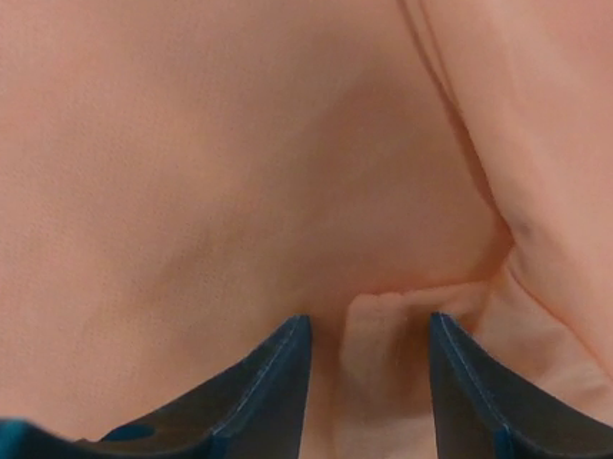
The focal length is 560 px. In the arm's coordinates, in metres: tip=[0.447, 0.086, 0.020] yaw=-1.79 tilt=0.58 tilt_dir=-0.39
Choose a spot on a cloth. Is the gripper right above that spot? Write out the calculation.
Cloth: pixel (387, 319)
Going straight down, the gripper lands at: (366, 318)
Error right in the image ≈ 0.006 m
Error up in the image ≈ -0.001 m
Image right, in the arm's axes = (cos(yaw), sin(yaw)) = (cos(-1.79), sin(-1.79)) = (-0.217, -0.976)
Image up, in the arm's axes = (-sin(yaw), cos(yaw)) = (0.976, -0.217)
Move = error right * image right + error up * image up = 0.006 * (-0.217, -0.976) + (-0.001) * (0.976, -0.217) = (-0.002, -0.006) m
New position = tip + move = (0.447, 0.086) + (-0.002, -0.006) = (0.445, 0.080) m
Distance to move = sqrt((-0.002)^2 + (-0.006)^2) = 0.006 m
Lined up (within 0.02 m)? 0.006 < 0.02, so yes
